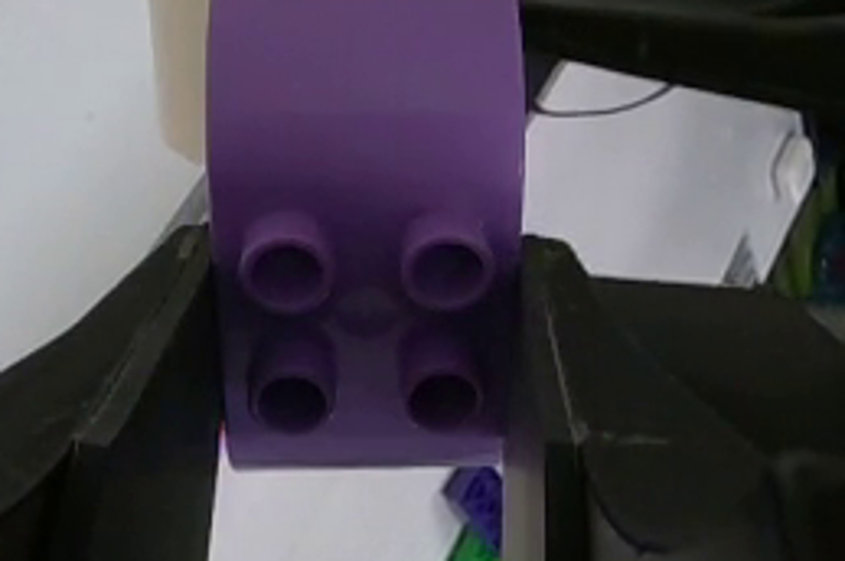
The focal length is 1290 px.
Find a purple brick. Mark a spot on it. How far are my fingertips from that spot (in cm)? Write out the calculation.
Where the fingertips would meet: at (342, 269), depth ≈ 14.9 cm
Purple brick: at (363, 83), depth ≈ 12.6 cm
Ahead = object depth - fingertip depth = 12.6 - 14.9 = -2.3 cm
Right of the fingertips ≈ 0.3 cm
Down from the fingertips ≈ -2.1 cm
Distance = sqrt(ahead^2 + right^2 + down^2) = sqrt((-2.3)^2 + 0.3^2 + (-2.1)^2) = 3.1 cm
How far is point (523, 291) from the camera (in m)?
0.124
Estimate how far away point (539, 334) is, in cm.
11.1
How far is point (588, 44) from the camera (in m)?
0.148
